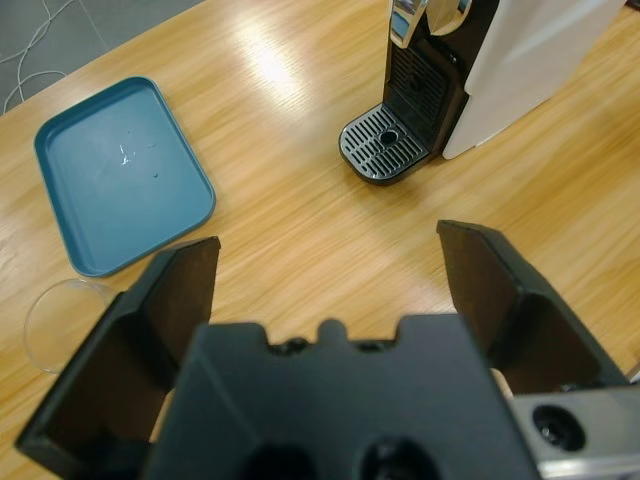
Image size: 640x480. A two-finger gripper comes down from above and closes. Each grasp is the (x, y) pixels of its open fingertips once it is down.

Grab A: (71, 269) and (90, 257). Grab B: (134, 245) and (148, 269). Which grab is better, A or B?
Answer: B

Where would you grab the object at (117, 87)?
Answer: [[172, 142], [193, 131]]

